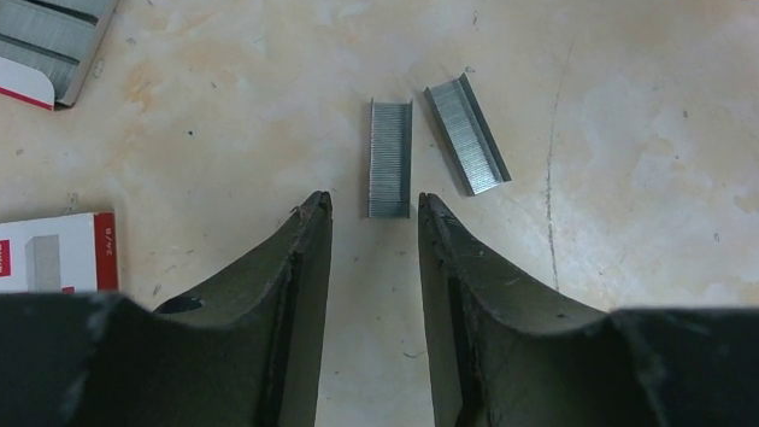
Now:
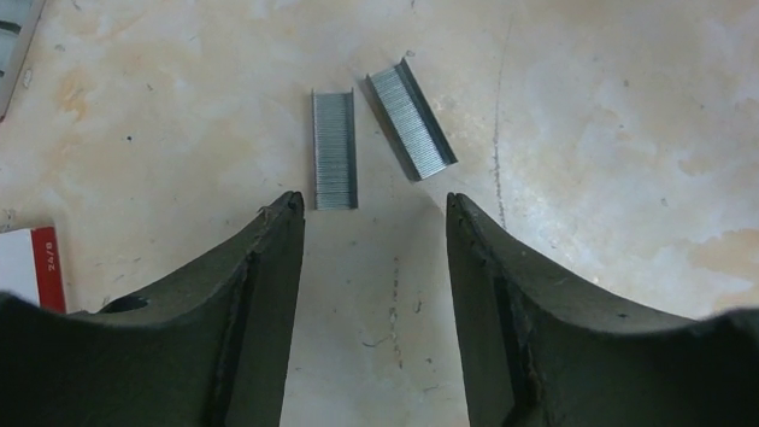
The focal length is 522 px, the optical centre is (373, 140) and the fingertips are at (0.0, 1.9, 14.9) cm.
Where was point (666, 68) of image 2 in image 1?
[727, 101]
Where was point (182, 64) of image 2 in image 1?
[246, 65]
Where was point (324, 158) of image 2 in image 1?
[378, 167]
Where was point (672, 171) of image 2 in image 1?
[728, 207]
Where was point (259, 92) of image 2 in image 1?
[319, 97]
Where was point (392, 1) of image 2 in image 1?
[455, 17]
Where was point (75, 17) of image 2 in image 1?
[148, 12]
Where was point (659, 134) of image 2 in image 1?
[716, 168]
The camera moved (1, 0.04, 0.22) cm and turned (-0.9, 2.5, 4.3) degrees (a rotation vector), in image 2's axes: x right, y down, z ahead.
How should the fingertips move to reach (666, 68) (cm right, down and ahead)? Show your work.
Match in image 1: (727, 101)
Lens distortion: small
Without the rotation = (727, 101) rotated by (0.9, -2.5, -4.3) degrees = (691, 69)
Disparity in x = 691 - 666 = 25 px
Pixels from centre = 691 - 373 = 318 px
Depth = (focal length * move right - pixels from centre * move ahead) / disparity = (522 * 1 - 318 * 0.22) / 25 = (522 - 69.96) / 25 = 452.04 / 25 = 18.1 cm
Right of the camera = (x - centre x) * depth / focal length = (666 - 373) * 18.1 / 522 = 10.2 cm
Down from the camera = (y - centre y) * depth / focal length = (68 - 140) * 18.1 / 522 = -2.5 cm
Offset = (right, down, depth) - fingertips = (10.2, -2.5, 18.1) - (0.0, 1.9, 14.9) = (10.2, -4.4, 3.2) cm
Would closing now pinch that exact spot? no
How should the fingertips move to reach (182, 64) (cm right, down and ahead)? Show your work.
Match in image 1: (246, 65)
Lens distortion: small
Without the rotation = (246, 65) rotated by (0.9, -2.5, -4.3) degrees = (216, 66)
Disparity in x = 216 - 182 = 34 px
Pixels from centre = 216 - 373 = -157 px
Depth = (focal length * move right - pixels from centre * move ahead) / disparity = (522 * 1 - (-157) * 0.22) / 34 = (522 - (-34.54)) / 34 = 556.54 / 34 = 16.4 cm
Right of the camera = (x - centre x) * depth / focal length = (182 - 373) * 16.4 / 522 = -6.0 cm
Down from the camera = (y - centre y) * depth / focal length = (64 - 140) * 16.4 / 522 = -2.4 cm
Offset = (right, down, depth) - fingertips = (-6.0, -2.4, 16.4) - (0.0, 1.9, 14.9) = (-6.0, -4.3, 1.5) cm
Would closing now pinch that exact spot? no
